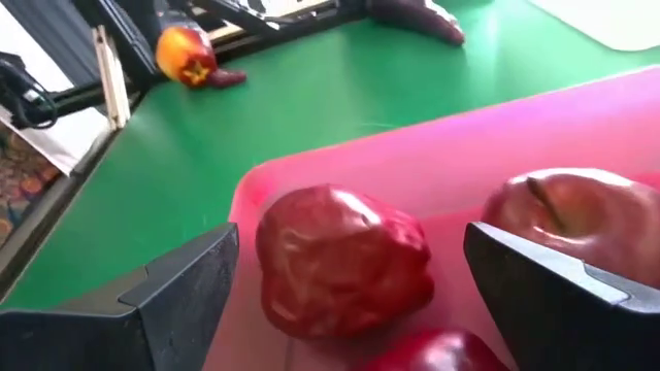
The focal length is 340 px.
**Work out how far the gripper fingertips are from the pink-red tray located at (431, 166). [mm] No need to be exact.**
~101 millimeters.

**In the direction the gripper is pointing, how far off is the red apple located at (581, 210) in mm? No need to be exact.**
~8 millimeters.

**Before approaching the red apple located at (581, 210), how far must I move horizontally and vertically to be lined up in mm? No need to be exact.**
76 millimeters right; 7 millimeters up.

